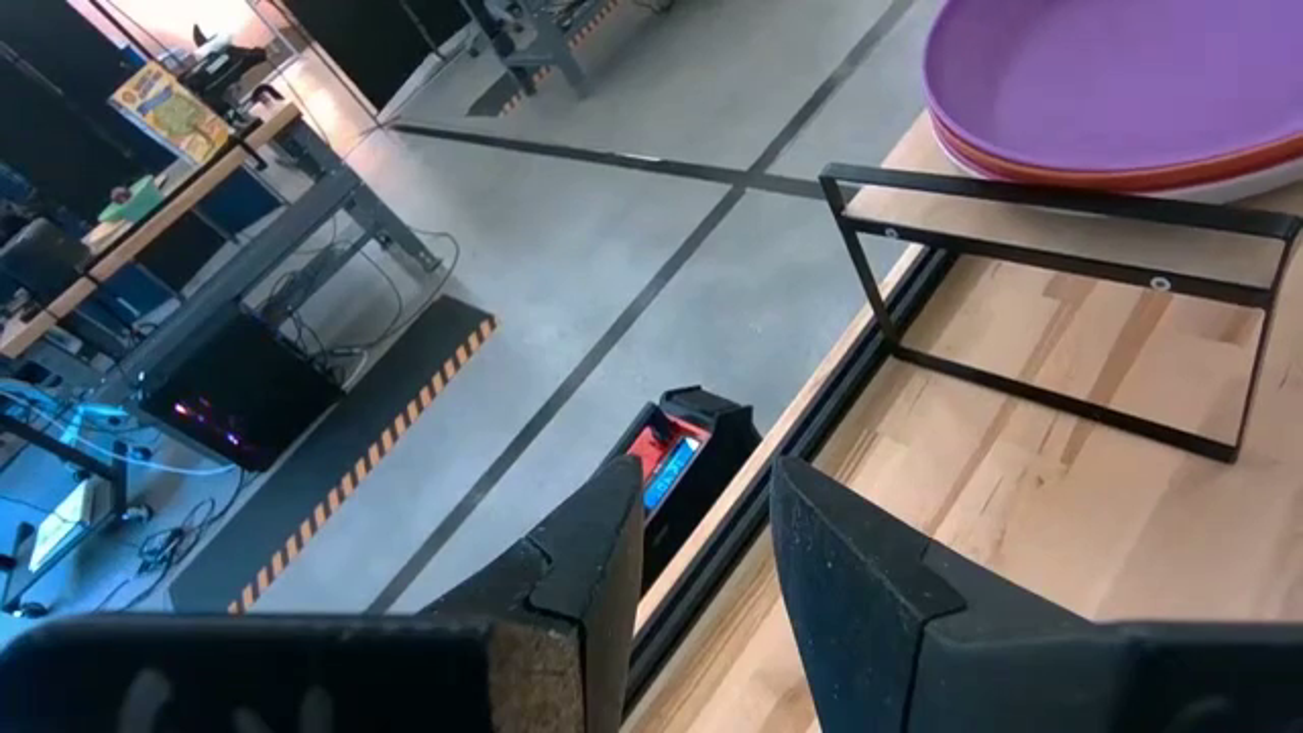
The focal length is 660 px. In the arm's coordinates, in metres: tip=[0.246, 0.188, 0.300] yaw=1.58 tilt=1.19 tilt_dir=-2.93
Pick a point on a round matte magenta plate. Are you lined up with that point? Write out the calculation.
Round matte magenta plate: pixel (1084, 84)
Spot straight below the gripper: below the image
Error right in the image ≈ 0.159 m
Error up in the image ≈ 0.258 m
Image right, in the arm's axes = (cos(yaw), sin(yaw)) = (cos(1.58), sin(1.58)) = (-0.009, 1.000)
Image up, in the arm's axes = (-sin(yaw), cos(yaw)) = (-1.000, -0.009)
Move = error right · image right + error up · image up = 0.159 · (-0.009, 1.000) + 0.258 · (-1.000, -0.009) = (-0.259, 0.157) m
New position = tip + move = (0.246, 0.188) + (-0.259, 0.157) = (-0.013, 0.345) m
Length of the move = √((-0.259)² + 0.157²) = 0.303 m
Lined up (within 0.02 m)? 0.303 ≥ 0.02, so no
